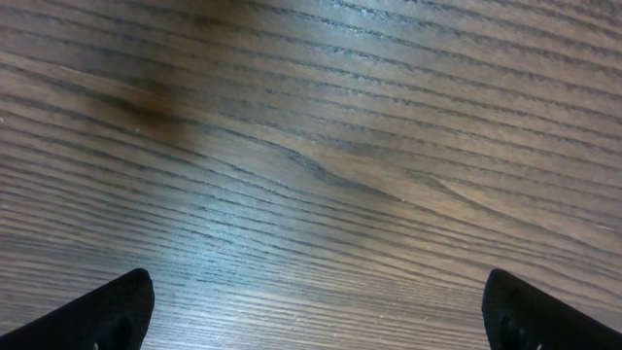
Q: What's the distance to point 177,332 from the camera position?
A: The depth is 16.3 centimetres.
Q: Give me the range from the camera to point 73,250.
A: Close to 13.4 centimetres.
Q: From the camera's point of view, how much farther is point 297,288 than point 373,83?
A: 3.9 centimetres.
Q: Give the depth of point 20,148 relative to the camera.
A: Around 11.4 centimetres.
